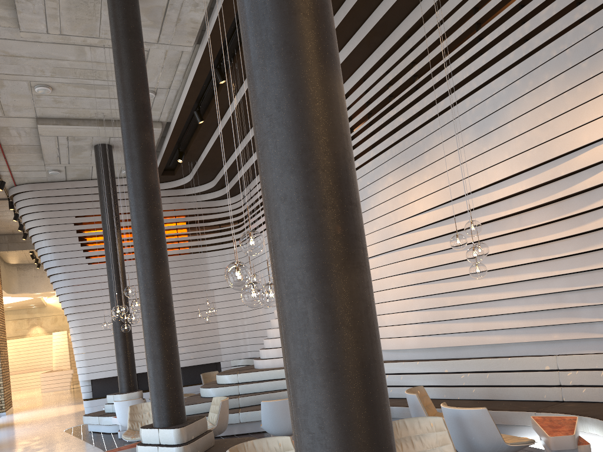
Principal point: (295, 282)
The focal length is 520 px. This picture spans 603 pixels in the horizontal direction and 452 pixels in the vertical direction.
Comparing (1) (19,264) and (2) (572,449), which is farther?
(1) (19,264)

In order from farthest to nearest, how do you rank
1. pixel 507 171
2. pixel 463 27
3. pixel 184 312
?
pixel 184 312 > pixel 463 27 > pixel 507 171

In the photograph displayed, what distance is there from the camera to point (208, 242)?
46.9ft

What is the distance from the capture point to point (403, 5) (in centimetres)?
647

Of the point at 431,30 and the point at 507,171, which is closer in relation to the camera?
the point at 507,171

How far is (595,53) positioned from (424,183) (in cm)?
252

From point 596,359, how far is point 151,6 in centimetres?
690

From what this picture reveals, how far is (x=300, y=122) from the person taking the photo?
1862mm

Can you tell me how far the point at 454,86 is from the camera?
6.04m

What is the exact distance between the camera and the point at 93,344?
13.8 m

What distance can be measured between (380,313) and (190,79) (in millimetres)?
5077

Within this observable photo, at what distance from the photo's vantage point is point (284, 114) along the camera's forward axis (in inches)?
73.9

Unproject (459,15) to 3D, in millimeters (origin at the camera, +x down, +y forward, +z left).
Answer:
(-3055, 5947, -1880)

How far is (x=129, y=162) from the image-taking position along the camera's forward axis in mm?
6034

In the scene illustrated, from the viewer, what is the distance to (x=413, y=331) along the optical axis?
289 inches

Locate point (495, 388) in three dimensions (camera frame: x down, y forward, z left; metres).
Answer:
(1.33, 6.49, -2.50)

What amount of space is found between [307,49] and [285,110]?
0.24 metres

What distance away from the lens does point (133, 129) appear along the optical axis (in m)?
6.04

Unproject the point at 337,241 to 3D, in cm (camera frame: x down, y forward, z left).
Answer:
(-14, 184, -15)

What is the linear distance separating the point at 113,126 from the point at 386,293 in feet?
21.3

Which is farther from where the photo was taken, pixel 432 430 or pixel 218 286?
pixel 218 286

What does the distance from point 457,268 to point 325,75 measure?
16.7ft

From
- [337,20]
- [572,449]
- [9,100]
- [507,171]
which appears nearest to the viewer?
[572,449]
